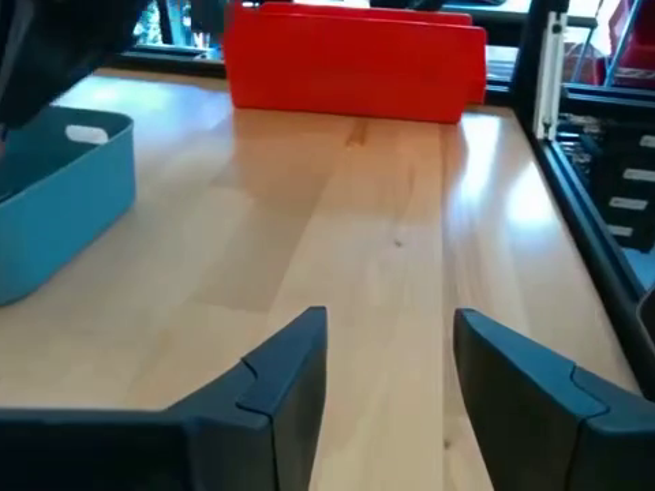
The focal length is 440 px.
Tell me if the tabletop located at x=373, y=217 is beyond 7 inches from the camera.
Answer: Yes.
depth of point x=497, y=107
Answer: 22.2 inches.
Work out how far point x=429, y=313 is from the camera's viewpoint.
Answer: 9.7 inches.
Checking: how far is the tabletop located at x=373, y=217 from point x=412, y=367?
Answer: 5.5 inches.
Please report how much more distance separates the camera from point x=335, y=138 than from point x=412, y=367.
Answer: 9.3 inches.
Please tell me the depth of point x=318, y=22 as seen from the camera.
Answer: 17.4 inches.
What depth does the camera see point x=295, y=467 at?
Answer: 2.9 inches.
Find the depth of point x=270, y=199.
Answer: 13.5 inches.
